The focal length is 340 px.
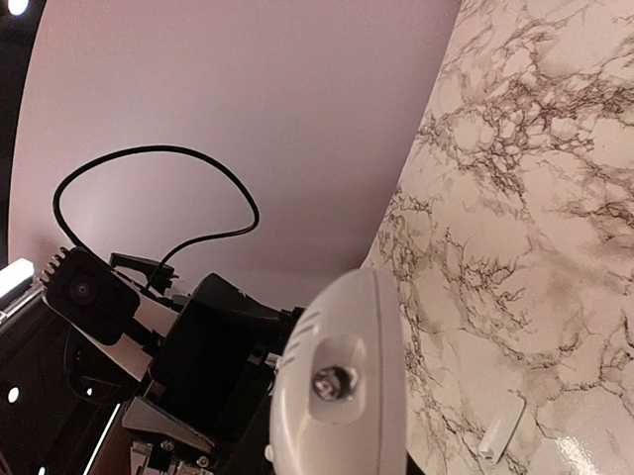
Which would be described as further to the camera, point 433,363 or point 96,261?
point 433,363

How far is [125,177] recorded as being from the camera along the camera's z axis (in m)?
0.673

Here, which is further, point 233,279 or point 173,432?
point 233,279

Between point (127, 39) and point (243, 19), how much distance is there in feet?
0.841

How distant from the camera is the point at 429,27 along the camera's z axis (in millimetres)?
614

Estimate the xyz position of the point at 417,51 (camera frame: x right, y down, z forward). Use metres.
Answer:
(0.230, -0.389, 0.629)

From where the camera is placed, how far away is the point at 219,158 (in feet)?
2.217

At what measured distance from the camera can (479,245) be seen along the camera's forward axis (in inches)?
13.21

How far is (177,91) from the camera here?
626 millimetres

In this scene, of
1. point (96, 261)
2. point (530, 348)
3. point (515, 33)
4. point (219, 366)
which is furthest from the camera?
point (515, 33)

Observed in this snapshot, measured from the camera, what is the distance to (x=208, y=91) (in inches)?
24.91

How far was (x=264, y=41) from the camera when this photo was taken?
0.611 meters

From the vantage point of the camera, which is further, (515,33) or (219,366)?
(515,33)

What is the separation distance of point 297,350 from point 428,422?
343 mm

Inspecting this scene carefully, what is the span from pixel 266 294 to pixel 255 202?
0.225 meters

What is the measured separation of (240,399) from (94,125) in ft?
2.334

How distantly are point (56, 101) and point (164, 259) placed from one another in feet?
1.526

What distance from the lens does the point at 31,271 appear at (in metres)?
0.647

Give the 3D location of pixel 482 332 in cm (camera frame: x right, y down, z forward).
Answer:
(16.5, 9.2, 28.8)

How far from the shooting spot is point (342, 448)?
0.039 m

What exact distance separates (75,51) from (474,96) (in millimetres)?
806

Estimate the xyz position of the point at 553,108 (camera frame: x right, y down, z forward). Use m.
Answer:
(0.239, -0.125, 0.260)

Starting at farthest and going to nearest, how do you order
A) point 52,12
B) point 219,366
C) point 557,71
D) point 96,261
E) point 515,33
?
point 52,12, point 515,33, point 557,71, point 219,366, point 96,261
